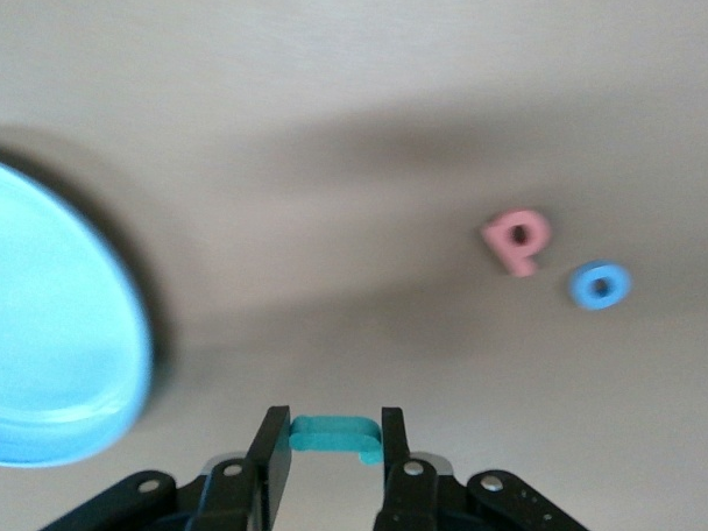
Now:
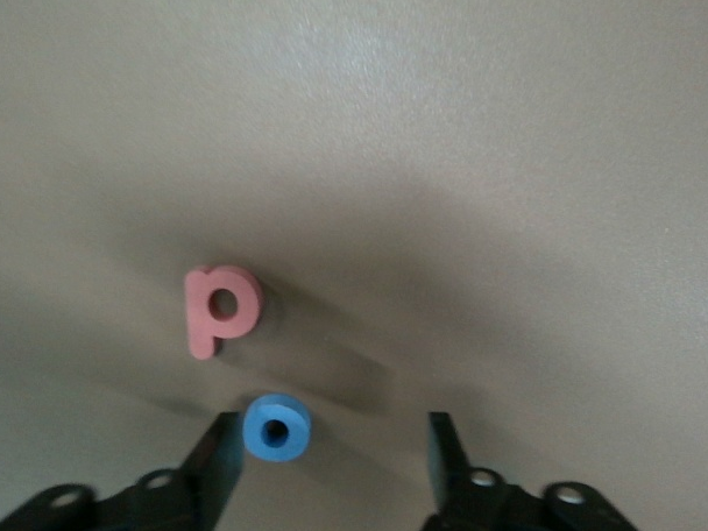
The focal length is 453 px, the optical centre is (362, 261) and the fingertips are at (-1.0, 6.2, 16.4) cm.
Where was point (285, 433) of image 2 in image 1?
[608, 285]
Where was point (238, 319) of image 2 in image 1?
[537, 239]
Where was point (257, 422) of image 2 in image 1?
[587, 287]
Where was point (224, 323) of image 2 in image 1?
[529, 244]
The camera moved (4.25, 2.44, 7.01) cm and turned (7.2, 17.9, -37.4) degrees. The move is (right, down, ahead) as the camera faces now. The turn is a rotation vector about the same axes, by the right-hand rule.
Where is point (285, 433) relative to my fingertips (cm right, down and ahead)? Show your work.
Same point in image 1: (608, 285)
Lens distortion: small
With the camera's turn undone = (608, 285) rotated by (-7.2, -17.9, 37.4) degrees = (384, 428)
Parallax in x = 384 - 285 = 99 px
Pixels from centre = 384 - 362 = 22 px
Depth = (focal length × move right - pixels from centre × move ahead) / parallax = (453 × 4.25 - 22 × 7.01) / 99 = (1925.25 - 154.22) / 99 = 1771.03 / 99 = 17.9 cm
Right of the camera = (x - centre x) × depth / focal length = (285 - 362) × 17.9 / 453 = -3.0 cm
Down from the camera = (y - centre y) × depth / focal length = (433 - 261) × 17.9 / 453 = 6.8 cm
Offset = (right, down, depth) - fingertips = (-3.0, 6.8, 17.9) - (-1.0, 6.2, 16.4) = (-2.0, 0.6, 1.5) cm
Between the fingers? no
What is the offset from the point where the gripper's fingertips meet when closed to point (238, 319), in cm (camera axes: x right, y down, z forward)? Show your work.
Same point in image 1: (537, 239)
Lens distortion: small
With the camera's turn undone = (537, 239) rotated by (-7.2, -17.9, 37.4) degrees = (359, 354)
Parallax in x = 359 - 238 = 121 px
Pixels from centre = 359 - 362 = -3 px
Depth = (focal length × move right - pixels from centre × move ahead) / parallax = (453 × 4.25 - (-3) × 7.01) / 121 = (1925.25 - (-21.03)) / 121 = 1946.28 / 121 = 16.1 cm
Right of the camera = (x - centre x) × depth / focal length = (238 - 362) × 16.1 / 453 = -4.4 cm
Down from the camera = (y - centre y) × depth / focal length = (319 - 261) × 16.1 / 453 = 2.1 cm
Offset = (right, down, depth) - fingertips = (-4.4, 2.1, 16.1) - (-1.0, 6.2, 16.4) = (-3.4, -4.1, -0.3) cm
Between the fingers? no
